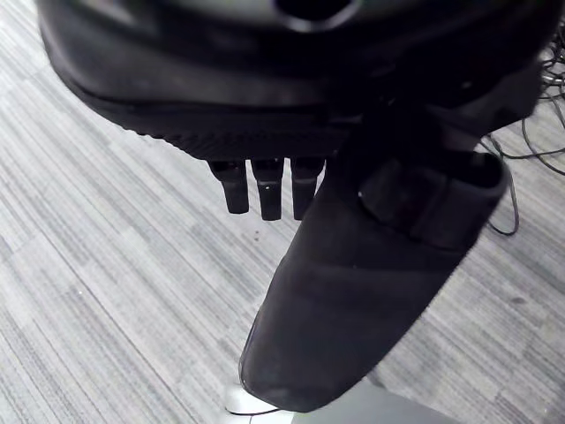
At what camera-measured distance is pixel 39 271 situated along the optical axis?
63.0 centimetres

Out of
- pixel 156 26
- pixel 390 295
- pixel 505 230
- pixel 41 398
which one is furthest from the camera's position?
pixel 505 230

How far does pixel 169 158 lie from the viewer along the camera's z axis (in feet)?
2.449

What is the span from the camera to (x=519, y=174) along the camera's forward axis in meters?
0.698

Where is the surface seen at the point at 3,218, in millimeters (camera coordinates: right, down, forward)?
(-751, -10, 679)

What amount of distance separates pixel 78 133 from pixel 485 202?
1.009m

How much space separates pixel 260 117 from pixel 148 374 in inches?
26.24

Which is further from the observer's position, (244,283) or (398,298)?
(244,283)

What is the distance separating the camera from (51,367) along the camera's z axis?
1.828 feet

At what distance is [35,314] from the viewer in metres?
0.596

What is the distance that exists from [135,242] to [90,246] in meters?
0.108

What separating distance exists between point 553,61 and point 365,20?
1.196 metres

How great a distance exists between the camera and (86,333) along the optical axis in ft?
1.911

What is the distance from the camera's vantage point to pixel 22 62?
87.7 cm

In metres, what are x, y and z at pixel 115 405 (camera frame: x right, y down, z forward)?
(-0.361, 0.369, 0.534)

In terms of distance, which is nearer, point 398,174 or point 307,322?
point 398,174

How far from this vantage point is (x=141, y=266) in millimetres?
635

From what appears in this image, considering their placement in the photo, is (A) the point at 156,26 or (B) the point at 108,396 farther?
(B) the point at 108,396

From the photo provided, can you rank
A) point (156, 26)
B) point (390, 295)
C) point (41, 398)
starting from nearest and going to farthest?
point (156, 26) < point (390, 295) < point (41, 398)

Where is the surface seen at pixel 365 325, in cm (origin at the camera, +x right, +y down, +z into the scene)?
(2.8, 4.0, 10.4)

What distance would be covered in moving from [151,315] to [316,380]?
2.025ft

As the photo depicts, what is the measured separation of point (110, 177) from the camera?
2.375 feet

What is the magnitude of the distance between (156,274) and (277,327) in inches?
24.92
